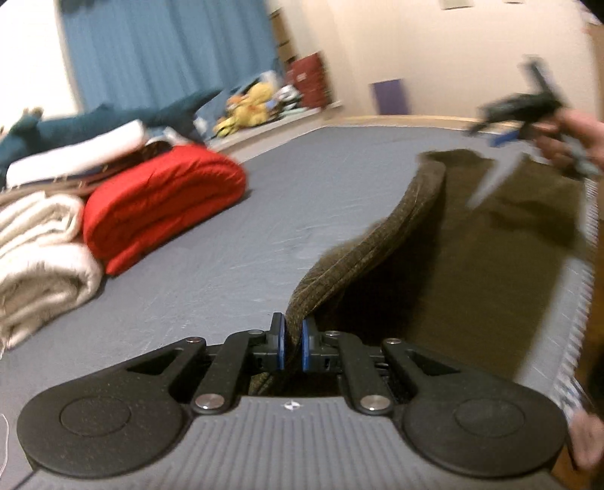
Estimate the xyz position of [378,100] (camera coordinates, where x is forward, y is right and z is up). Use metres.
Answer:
(1.435, 0.487, 0.903)

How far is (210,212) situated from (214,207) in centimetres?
2.0

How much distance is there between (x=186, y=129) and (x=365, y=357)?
105.3cm

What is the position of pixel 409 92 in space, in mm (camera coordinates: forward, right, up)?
(1387, 682, 968)

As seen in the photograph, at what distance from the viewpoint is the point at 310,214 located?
0.689m

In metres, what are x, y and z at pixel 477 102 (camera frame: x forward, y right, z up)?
(1.082, 0.943, 0.785)

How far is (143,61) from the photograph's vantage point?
1416 millimetres

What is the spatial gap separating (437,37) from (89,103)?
2.168 m

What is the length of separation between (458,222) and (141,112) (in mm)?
1043

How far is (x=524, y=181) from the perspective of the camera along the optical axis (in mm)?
499

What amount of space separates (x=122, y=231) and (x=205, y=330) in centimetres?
50.0

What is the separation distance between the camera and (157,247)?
835mm

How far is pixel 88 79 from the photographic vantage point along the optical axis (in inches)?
48.64

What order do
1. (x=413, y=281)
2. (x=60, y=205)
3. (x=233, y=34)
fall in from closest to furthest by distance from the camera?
(x=413, y=281), (x=60, y=205), (x=233, y=34)

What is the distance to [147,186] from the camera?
0.705 metres

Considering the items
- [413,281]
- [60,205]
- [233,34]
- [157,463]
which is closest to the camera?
[157,463]

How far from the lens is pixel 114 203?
2.179ft

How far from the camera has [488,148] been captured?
2.370 ft

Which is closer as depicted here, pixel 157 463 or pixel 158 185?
pixel 157 463

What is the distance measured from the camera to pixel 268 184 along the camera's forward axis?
99.1 centimetres

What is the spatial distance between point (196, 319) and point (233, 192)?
534 millimetres

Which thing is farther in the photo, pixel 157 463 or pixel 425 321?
pixel 425 321

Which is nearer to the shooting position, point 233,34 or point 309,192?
point 309,192
